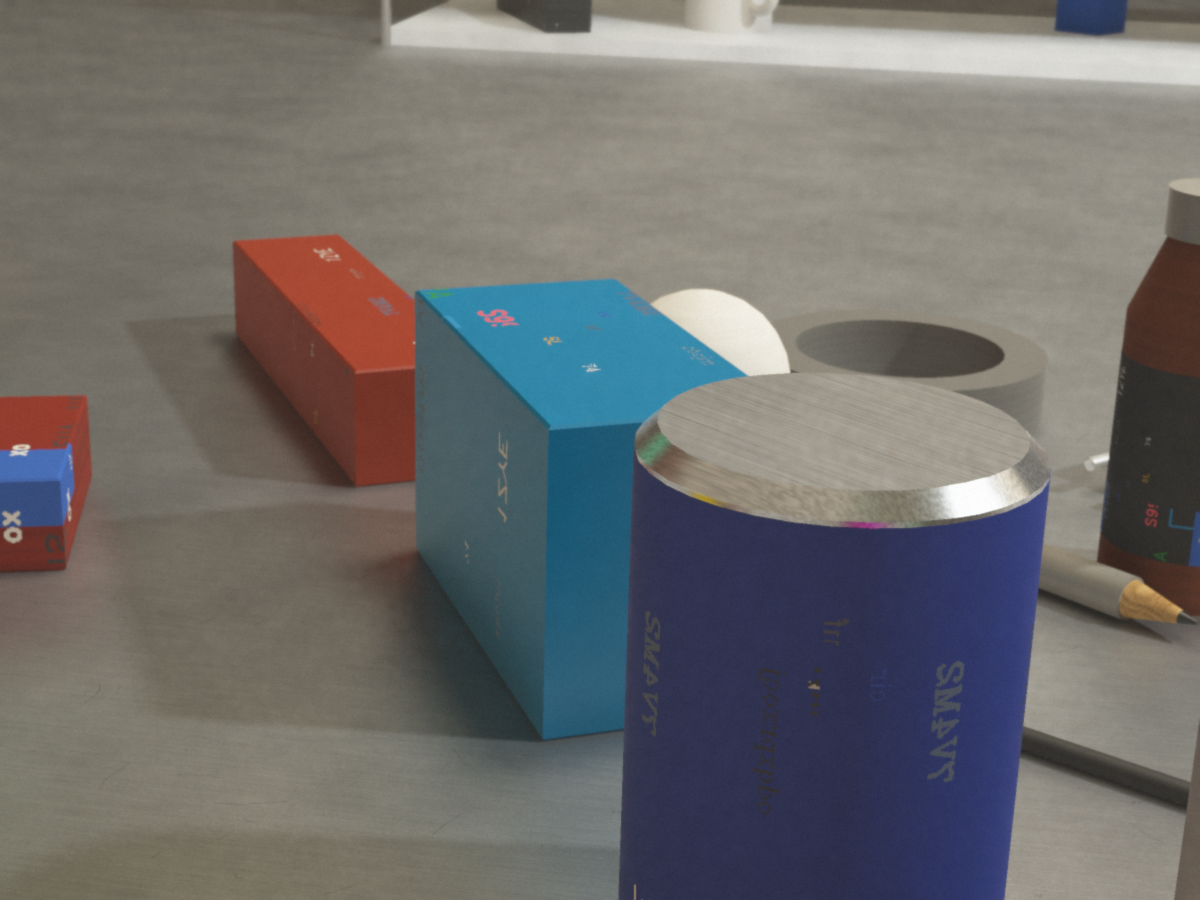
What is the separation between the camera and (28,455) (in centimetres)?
56.4

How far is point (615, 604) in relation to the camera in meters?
0.460

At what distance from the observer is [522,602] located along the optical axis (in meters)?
0.472

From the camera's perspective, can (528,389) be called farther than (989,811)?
Yes

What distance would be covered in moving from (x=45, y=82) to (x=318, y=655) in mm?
998

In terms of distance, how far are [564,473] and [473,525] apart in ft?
0.238

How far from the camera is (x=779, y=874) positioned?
33.7 cm

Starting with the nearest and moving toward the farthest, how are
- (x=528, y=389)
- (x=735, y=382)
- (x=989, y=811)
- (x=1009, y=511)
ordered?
(x=1009, y=511) < (x=989, y=811) < (x=735, y=382) < (x=528, y=389)

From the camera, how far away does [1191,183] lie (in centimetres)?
53.6

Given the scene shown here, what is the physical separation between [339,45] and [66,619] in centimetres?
116.7

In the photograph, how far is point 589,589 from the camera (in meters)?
0.456

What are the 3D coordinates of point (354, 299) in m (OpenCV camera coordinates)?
(-0.088, -0.054, 0.696)

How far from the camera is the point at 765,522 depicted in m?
0.318

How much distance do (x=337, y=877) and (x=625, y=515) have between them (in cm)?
10.6

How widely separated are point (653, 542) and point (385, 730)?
0.503 feet

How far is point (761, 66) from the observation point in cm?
157.2

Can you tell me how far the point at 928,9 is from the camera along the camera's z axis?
6.571 ft

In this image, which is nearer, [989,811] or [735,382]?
[989,811]

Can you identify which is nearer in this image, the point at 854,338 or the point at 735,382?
the point at 735,382

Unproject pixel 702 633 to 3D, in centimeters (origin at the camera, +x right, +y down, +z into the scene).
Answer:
(1.7, 3.1, 33.1)

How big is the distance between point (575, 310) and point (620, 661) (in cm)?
11.4

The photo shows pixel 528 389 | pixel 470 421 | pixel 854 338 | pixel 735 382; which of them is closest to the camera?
pixel 735 382

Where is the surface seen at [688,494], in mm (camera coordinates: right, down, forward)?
(15, 7, 326)
